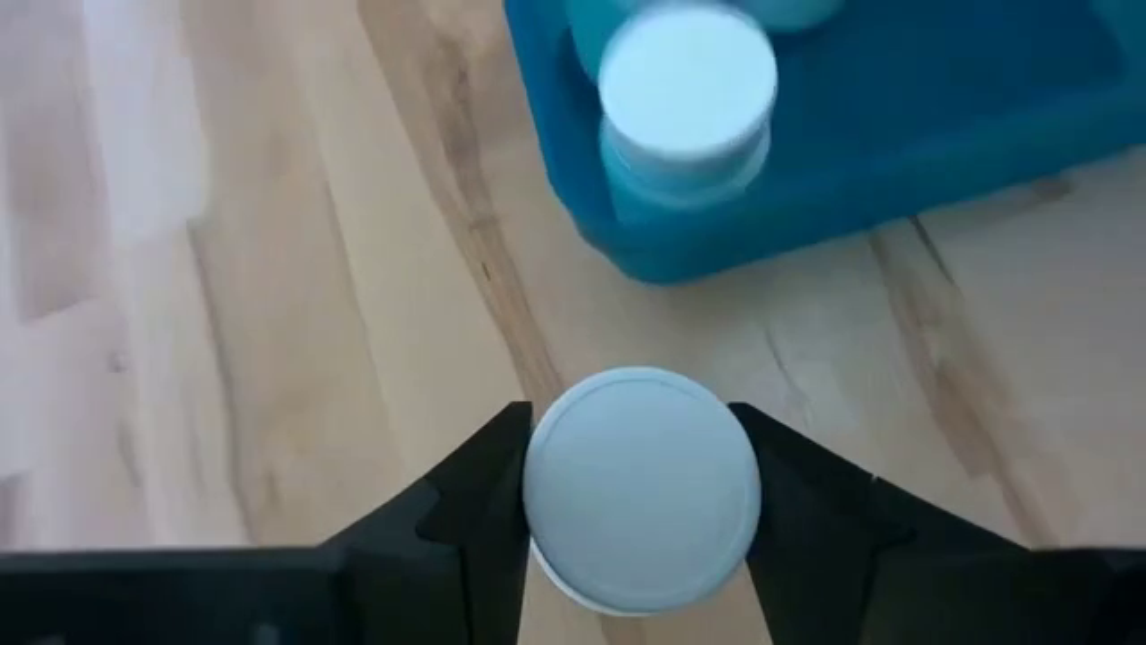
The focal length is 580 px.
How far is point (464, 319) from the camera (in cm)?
19.1
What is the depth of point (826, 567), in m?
0.070
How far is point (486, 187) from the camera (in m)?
0.201
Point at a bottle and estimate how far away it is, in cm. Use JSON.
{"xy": [690, 60], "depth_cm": 11.8}
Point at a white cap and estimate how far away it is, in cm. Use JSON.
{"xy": [641, 477], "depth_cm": 8.5}
